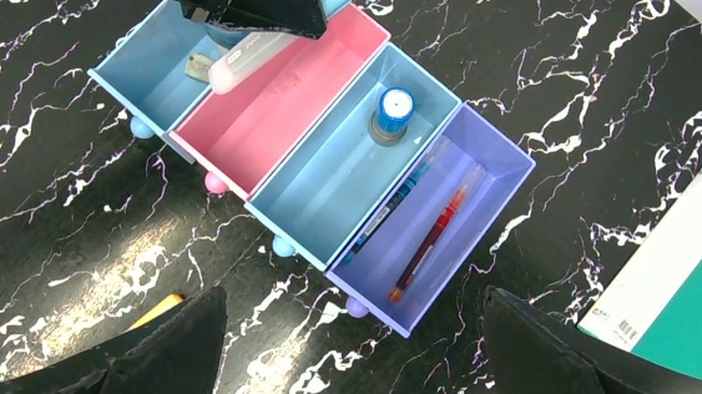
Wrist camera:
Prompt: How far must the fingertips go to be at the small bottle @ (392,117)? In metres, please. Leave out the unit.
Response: 0.251

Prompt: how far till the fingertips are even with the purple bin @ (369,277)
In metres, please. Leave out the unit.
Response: 0.162

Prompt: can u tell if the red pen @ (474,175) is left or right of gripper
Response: right

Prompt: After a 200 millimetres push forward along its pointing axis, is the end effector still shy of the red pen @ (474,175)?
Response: Yes.

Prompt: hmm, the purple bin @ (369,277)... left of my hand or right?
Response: right

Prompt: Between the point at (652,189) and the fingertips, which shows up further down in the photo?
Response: The fingertips.

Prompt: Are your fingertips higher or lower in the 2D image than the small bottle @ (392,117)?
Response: Lower.

